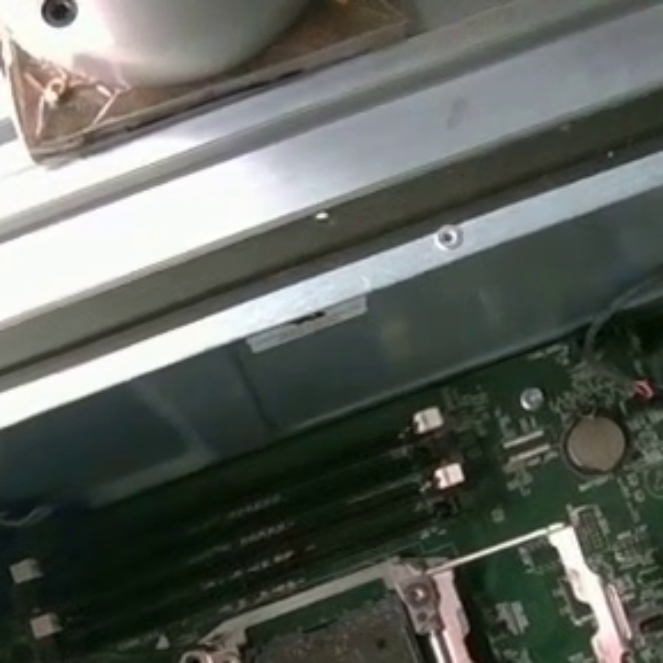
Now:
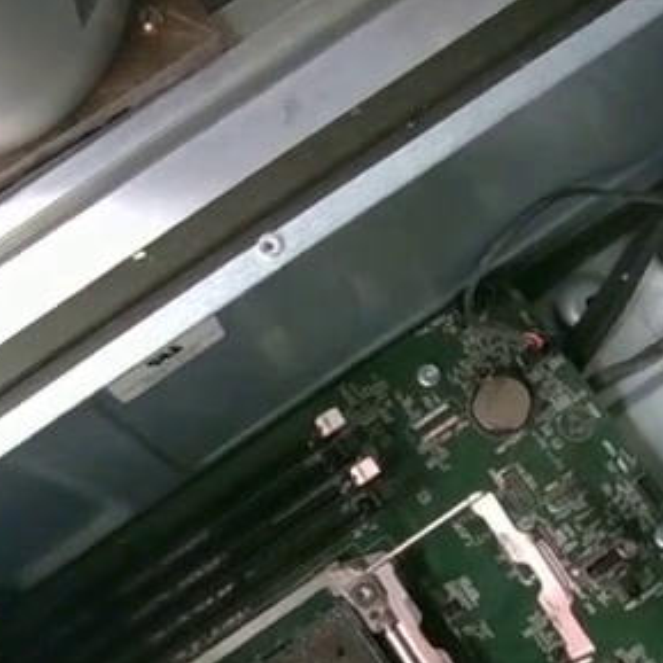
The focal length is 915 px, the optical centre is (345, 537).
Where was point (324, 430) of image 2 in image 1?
[420, 426]
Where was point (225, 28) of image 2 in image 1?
[416, 16]
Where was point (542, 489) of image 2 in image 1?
[614, 536]
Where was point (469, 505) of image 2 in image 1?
[546, 534]
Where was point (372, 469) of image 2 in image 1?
[457, 475]
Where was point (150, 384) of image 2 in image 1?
[281, 341]
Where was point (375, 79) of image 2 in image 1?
[547, 99]
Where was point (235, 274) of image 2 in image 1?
[409, 256]
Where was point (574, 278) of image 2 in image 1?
out of view
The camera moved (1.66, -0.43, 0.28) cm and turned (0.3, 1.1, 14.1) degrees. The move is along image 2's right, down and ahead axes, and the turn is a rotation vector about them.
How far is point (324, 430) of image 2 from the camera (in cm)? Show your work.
Same point in image 1: (420, 426)
Lens distortion: small
Without the rotation = (420, 426) rotated by (-0.3, -1.1, -14.1) degrees = (374, 418)
Shift in x = 374 − 324 = 50 px
Pixels from centre = 374 − 345 = 29 px
Depth = (focal length × move right − pixels from centre × move ahead) ÷ shift = (915 × 1.66 − 29 × 0.28) ÷ 50 = (1518.9 − 8.12) ÷ 50 = 1510.78 ÷ 50 = 30.2 cm
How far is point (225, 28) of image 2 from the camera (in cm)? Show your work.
Same point in image 1: (416, 16)
Lens distortion: too large to triangulate
Estimated depth ≈ 36.1 cm
